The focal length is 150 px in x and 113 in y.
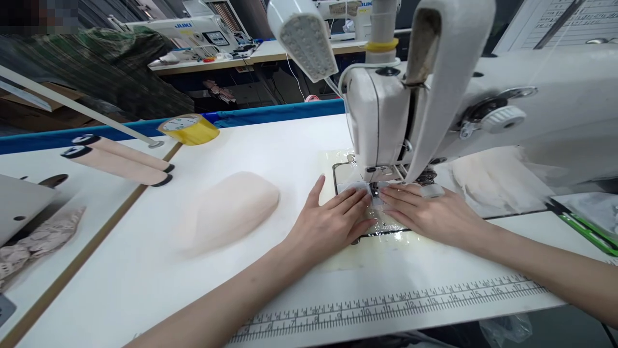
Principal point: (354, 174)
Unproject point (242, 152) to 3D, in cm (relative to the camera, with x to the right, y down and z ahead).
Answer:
(-26.1, -6.8, 35.9)

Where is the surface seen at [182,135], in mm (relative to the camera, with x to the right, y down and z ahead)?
(-425, -129, 380)

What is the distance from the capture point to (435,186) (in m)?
0.13

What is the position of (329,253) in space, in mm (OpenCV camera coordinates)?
(-30, 127, 187)

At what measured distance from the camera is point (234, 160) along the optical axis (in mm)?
345

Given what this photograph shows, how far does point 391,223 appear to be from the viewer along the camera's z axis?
23.5 centimetres

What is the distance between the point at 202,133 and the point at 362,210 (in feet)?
1.52

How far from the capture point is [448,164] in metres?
0.29

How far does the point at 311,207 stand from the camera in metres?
0.21

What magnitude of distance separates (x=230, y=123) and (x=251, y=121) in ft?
0.22

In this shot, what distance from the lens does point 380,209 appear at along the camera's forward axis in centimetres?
24.7

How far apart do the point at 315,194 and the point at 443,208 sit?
0.17 metres

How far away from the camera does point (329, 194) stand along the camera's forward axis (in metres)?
0.27

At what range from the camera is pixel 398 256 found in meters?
0.20

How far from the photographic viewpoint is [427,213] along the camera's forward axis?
0.18 m
